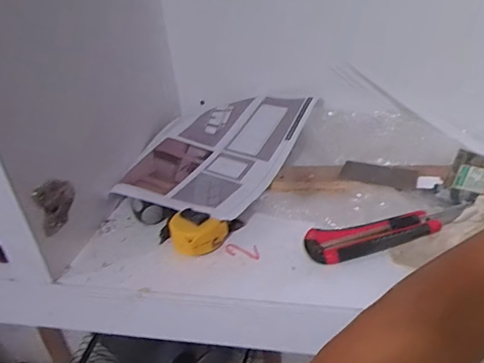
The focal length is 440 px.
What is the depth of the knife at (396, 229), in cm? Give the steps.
Opposite edges: (303, 241), (460, 213)
Physical span across the line of sight ≈ 16.9 cm
Span in pixels = sqrt((460 - 303)^2 + (241 - 213)^2) = 159 px
Distance = focal length * physical span / span in pixels = 440 * 16.9 / 159 = 46.8 cm
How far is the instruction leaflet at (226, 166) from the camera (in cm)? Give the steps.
Opposite edges: (110, 192), (316, 99)
Physical span across the line of sight ≈ 32.6 cm
Span in pixels = sqrt((316 - 110)^2 + (192 - 99)^2) = 226 px
Distance = focal length * physical span / span in pixels = 440 * 32.6 / 226 = 63.5 cm
